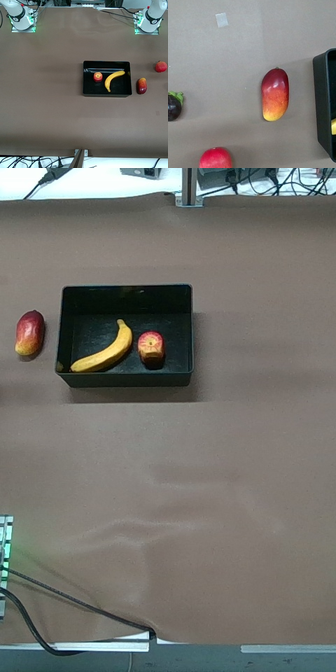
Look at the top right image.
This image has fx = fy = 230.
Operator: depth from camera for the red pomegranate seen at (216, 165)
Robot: roughly 51.6cm
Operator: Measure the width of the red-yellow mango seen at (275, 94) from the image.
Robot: roughly 6.1cm
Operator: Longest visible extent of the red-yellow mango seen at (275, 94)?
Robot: roughly 11.8cm
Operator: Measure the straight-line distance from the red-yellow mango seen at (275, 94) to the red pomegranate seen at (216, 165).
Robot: roughly 20.4cm
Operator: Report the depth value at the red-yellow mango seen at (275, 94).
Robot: roughly 50.7cm
